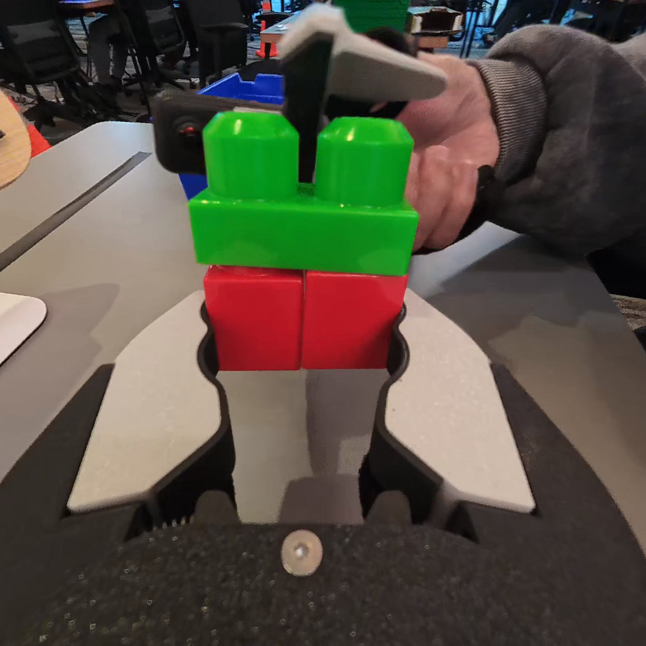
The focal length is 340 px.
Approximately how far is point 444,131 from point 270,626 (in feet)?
0.76

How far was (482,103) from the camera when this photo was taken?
209mm

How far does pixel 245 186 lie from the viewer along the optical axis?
0.09 meters

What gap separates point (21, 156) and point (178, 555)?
30.6 centimetres

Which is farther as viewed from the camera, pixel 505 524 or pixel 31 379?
pixel 31 379

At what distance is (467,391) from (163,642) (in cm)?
7.1

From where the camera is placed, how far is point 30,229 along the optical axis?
374 millimetres

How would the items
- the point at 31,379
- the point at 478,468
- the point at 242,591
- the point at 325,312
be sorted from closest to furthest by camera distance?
the point at 242,591 < the point at 478,468 < the point at 325,312 < the point at 31,379

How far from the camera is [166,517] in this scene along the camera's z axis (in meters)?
0.06

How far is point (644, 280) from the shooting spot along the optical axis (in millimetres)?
377

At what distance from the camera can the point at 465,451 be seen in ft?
0.23

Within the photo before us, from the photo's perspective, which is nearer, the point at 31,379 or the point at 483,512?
the point at 483,512

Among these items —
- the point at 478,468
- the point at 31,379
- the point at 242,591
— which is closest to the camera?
the point at 242,591

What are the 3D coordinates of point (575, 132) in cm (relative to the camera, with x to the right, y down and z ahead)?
(17.2, -13.1, 23.9)

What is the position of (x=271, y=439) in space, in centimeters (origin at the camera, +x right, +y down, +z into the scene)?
(-3.4, 7.4, 21.8)

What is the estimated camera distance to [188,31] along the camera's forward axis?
3.34 metres

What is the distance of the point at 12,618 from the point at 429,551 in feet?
0.19

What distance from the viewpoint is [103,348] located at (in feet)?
0.86

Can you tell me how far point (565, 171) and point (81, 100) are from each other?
347.4 cm

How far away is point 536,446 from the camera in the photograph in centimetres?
7.1

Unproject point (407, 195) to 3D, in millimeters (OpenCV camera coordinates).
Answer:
(48, -74, 197)

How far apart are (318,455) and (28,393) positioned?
8.30 inches
